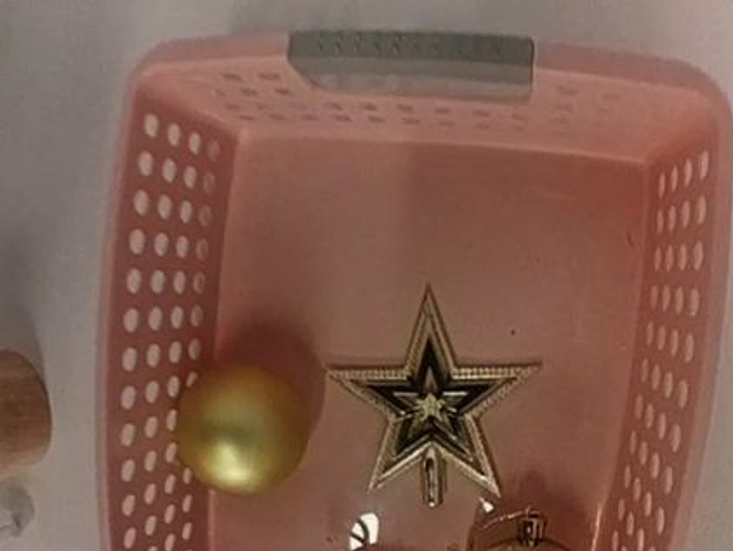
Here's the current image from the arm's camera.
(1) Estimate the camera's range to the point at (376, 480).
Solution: Somewhere near 26.0 cm.
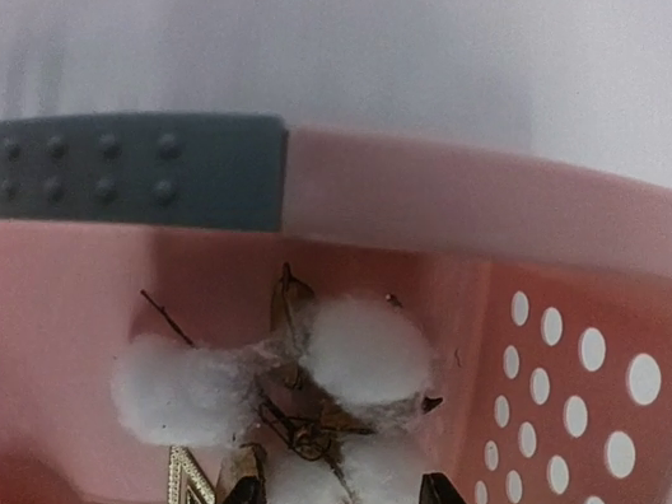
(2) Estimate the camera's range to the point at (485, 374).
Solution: Somewhere near 12.2 cm.
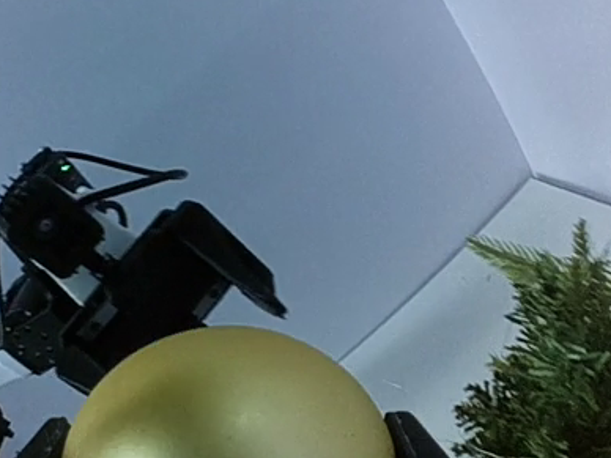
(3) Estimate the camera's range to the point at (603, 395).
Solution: Somewhere near 21.1 cm.
